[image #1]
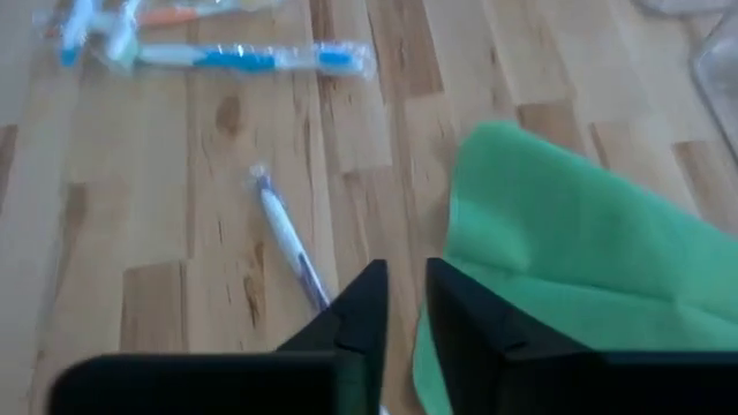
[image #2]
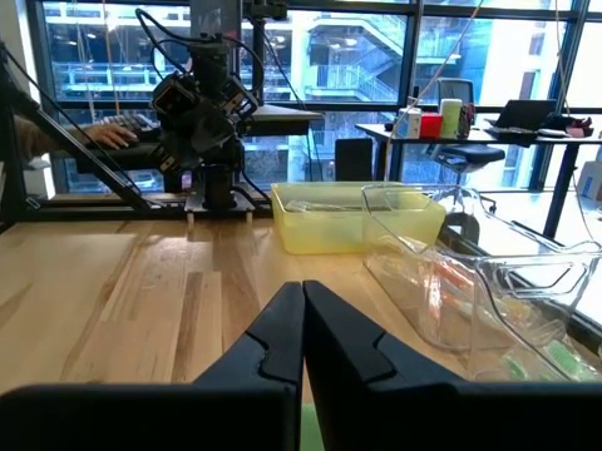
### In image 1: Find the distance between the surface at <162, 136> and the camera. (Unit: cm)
The depth of the surface at <162, 136> is 25 cm.

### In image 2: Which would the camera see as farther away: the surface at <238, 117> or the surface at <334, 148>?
Looking at the surface at <238, 117> and the surface at <334, 148>, the one further back is the surface at <334, 148>.

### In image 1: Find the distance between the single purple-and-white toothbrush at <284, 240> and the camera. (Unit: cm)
The z-distance from the camera to the single purple-and-white toothbrush at <284, 240> is 22 cm.

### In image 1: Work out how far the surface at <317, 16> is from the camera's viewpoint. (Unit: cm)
The range from the camera to the surface at <317, 16> is 28 cm.

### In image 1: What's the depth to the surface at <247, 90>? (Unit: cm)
Measured from the camera, the surface at <247, 90> is 26 cm away.

